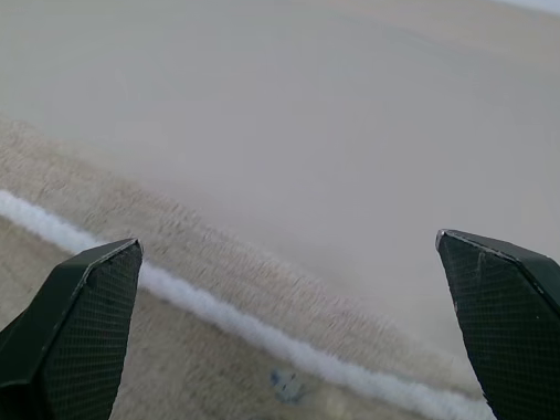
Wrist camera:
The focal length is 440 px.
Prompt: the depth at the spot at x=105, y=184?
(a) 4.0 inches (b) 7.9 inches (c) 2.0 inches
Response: (b) 7.9 inches

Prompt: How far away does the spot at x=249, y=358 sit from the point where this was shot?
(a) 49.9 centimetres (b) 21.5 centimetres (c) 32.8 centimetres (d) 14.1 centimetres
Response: (d) 14.1 centimetres

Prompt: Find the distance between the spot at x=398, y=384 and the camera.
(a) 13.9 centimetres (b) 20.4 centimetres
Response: (a) 13.9 centimetres

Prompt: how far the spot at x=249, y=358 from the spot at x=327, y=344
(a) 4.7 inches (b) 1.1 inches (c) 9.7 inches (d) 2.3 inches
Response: (b) 1.1 inches

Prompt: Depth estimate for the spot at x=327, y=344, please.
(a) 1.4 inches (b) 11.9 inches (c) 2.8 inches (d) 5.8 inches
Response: (d) 5.8 inches

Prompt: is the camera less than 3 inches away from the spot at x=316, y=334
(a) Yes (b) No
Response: (b) No

